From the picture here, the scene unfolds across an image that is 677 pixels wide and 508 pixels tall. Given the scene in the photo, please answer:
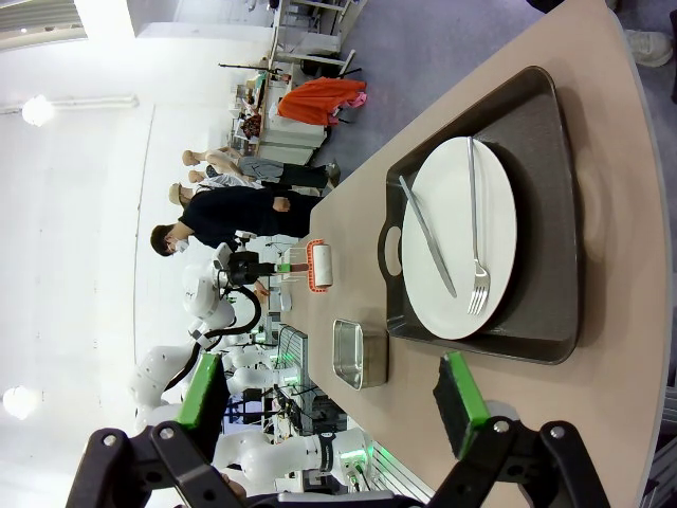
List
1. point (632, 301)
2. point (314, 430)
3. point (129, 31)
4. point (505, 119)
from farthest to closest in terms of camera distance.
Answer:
1. point (129, 31)
2. point (314, 430)
3. point (505, 119)
4. point (632, 301)

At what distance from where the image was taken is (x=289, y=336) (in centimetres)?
273.5

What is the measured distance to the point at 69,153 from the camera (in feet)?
12.48

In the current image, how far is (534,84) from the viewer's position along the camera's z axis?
1.091ft

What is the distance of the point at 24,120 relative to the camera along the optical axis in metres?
3.49

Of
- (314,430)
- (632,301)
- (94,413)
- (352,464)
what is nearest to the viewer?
(632,301)

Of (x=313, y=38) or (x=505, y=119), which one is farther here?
(x=313, y=38)

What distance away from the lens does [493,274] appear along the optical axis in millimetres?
406

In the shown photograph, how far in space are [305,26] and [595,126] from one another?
448.8 centimetres

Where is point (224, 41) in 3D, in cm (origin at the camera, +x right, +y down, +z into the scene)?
(-125.5, -238.9, 358.5)

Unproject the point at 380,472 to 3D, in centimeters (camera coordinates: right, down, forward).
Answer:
(12.0, 62.8, 101.9)

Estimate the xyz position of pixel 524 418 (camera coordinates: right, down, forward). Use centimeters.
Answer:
(19.9, 17.0, 35.8)

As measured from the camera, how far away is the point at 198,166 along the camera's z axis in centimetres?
416.1

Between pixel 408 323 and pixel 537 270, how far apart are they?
11.33 inches

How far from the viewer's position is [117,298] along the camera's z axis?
13.189 feet

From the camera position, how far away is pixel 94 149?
391.9 cm

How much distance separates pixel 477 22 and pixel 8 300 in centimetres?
549.6

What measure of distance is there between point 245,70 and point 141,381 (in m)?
4.01

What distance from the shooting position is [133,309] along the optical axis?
13.369 ft

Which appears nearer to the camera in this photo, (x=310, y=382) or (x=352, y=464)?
(x=352, y=464)

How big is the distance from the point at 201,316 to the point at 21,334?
14.606 feet

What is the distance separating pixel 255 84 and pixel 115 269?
8.704ft

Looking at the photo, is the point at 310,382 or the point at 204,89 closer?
the point at 310,382
